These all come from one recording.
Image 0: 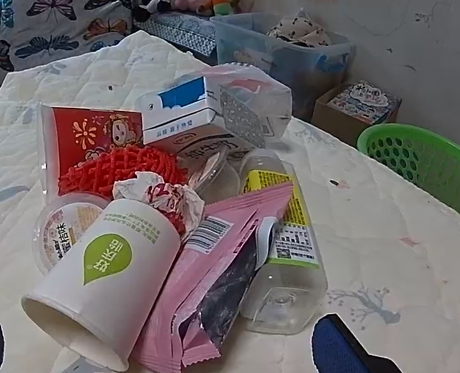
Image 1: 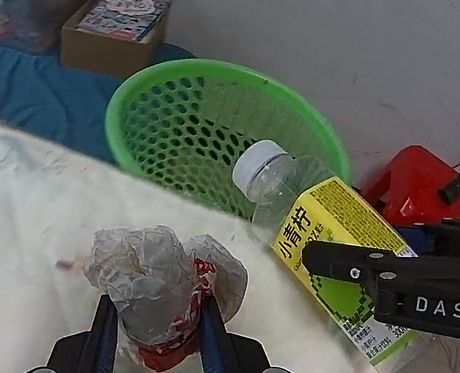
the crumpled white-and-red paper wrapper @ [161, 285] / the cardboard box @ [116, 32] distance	87.5 cm
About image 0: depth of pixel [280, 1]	134.3 cm
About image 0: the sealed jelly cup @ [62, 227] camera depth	23.2 cm
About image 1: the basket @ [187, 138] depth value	54.3 cm
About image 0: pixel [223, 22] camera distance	125.0 cm
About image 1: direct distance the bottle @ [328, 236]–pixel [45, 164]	19.7 cm
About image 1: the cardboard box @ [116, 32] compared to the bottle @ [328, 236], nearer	the bottle
